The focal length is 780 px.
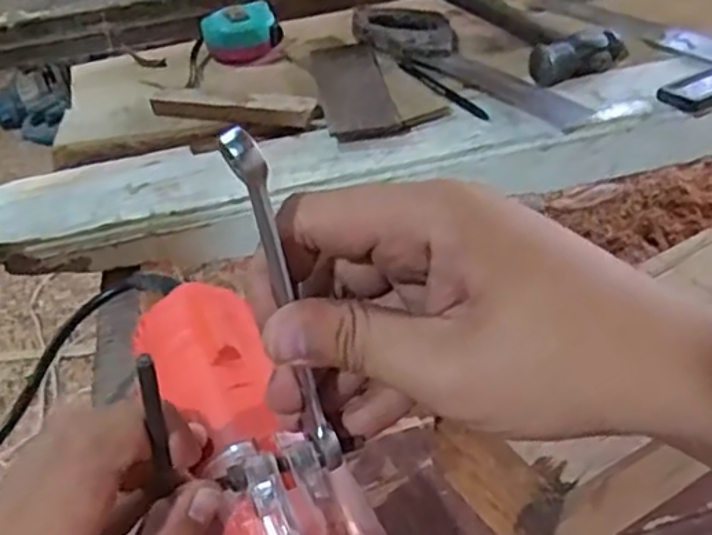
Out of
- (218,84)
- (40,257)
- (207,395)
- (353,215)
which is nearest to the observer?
(353,215)

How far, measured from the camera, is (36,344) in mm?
1244

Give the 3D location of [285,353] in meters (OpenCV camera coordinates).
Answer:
(-0.022, 0.027, 0.244)

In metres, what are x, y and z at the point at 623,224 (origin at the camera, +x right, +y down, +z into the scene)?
(0.397, -0.064, 1.171)

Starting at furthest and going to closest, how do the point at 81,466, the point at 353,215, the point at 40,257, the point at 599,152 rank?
the point at 599,152, the point at 40,257, the point at 353,215, the point at 81,466

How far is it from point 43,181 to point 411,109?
319mm

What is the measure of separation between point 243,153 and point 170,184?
412 millimetres

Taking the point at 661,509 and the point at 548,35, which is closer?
the point at 661,509

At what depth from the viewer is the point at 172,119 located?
0.705 m

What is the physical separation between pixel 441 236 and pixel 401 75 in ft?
1.728

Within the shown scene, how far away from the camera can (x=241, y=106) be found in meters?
0.692

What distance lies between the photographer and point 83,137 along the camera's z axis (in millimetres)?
704

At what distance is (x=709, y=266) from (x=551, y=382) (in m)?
0.181

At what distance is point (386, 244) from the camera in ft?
0.789

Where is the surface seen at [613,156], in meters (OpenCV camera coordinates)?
(0.217, -0.094, 0.665)

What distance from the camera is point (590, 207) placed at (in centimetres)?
125.7

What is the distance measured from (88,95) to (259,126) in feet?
0.698

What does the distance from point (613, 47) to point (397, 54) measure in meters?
0.201

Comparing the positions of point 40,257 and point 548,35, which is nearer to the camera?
point 40,257

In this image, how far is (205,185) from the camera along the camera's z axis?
60.5 centimetres

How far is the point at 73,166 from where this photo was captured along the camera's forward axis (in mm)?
681

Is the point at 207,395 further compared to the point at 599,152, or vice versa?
the point at 599,152

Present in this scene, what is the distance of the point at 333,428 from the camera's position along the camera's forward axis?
27.9 centimetres
